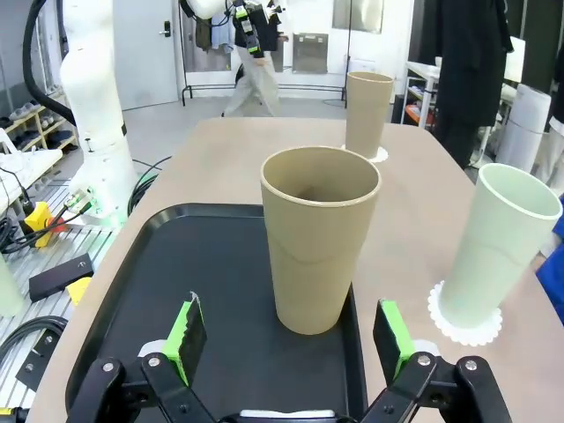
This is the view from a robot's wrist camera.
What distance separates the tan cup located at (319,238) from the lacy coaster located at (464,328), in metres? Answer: 0.213m.
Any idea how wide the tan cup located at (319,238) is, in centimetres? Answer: 6.9cm.
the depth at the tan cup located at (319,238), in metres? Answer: 0.202m.
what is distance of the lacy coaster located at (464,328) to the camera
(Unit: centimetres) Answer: 28.7cm.
